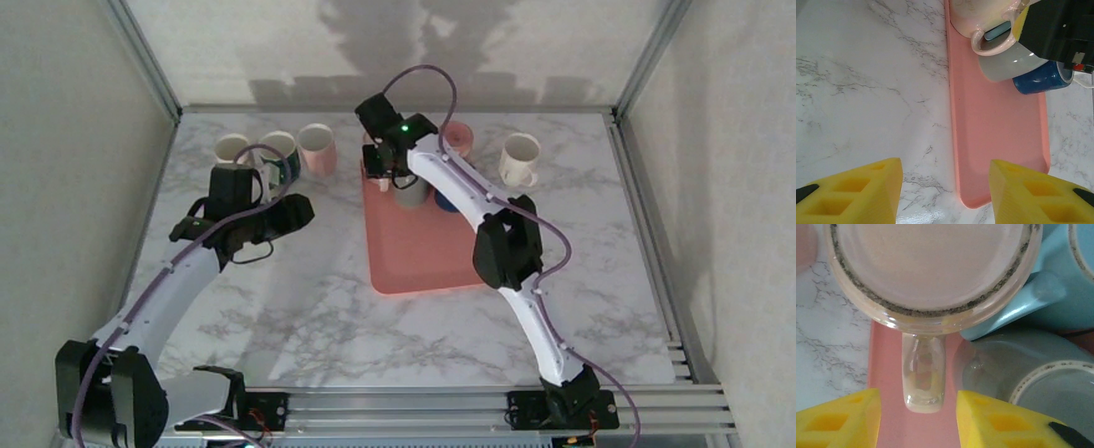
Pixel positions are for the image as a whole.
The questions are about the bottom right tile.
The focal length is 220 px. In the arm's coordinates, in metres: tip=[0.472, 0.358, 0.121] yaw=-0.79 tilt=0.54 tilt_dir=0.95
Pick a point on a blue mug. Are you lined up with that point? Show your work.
Blue mug: at (1069, 304)
Spot straight below the gripper: (919, 398)
Error right in the picture: about 0.068 m
Error up in the picture: about 0.041 m
Picture right, in the arm's axes = (cos(yaw), sin(yaw)) = (cos(-0.79), sin(-0.79)) = (0.704, -0.710)
Picture up, in the arm's axes = (-sin(yaw), cos(yaw)) = (0.710, 0.704)
Move = error right * picture right + error up * picture up = 0.068 * (0.704, -0.710) + 0.041 * (0.710, 0.704) = (0.077, -0.019) m
Goal = tip + move = (0.472, 0.358) + (0.077, -0.019) = (0.549, 0.339) m
Distance to move = sqrt(0.077^2 + (-0.019)^2) = 0.079 m
Lined up (within 0.02 m)? 0.079 >= 0.02, so no
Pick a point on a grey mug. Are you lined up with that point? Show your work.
Grey mug: at (1040, 397)
Spot straight below the gripper: (919, 398)
Error right in the picture: about 0.049 m
Error up in the picture: about 0.004 m
Picture right, in the arm's axes = (cos(yaw), sin(yaw)) = (cos(-0.79), sin(-0.79)) = (0.704, -0.710)
Picture up, in the arm's axes = (-sin(yaw), cos(yaw)) = (0.710, 0.704)
Move = error right * picture right + error up * picture up = 0.049 * (0.704, -0.710) + 0.004 * (0.710, 0.704) = (0.037, -0.032) m
Goal = tip + move = (0.472, 0.358) + (0.037, -0.032) = (0.509, 0.326) m
Distance to move = sqrt(0.037^2 + (-0.032)^2) = 0.049 m
Lined up (within 0.02 m)? 0.049 >= 0.02, so no
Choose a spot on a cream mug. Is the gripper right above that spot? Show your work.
Cream mug: at (929, 240)
Spot straight below the gripper: (919, 398)
Error right in the picture: about 0.005 m
Error up in the picture: about 0.061 m
Picture right, in the arm's axes = (cos(yaw), sin(yaw)) = (cos(-0.79), sin(-0.79)) = (0.704, -0.710)
Picture up, in the arm's axes = (-sin(yaw), cos(yaw)) = (0.710, 0.704)
Move = error right * picture right + error up * picture up = 0.005 * (0.704, -0.710) + 0.061 * (0.710, 0.704) = (0.047, 0.039) m
Goal = tip + move = (0.472, 0.358) + (0.047, 0.039) = (0.519, 0.397) m
Distance to move = sqrt(0.047^2 + 0.039^2) = 0.061 m
Lined up (within 0.02 m)? 0.061 >= 0.02, so no
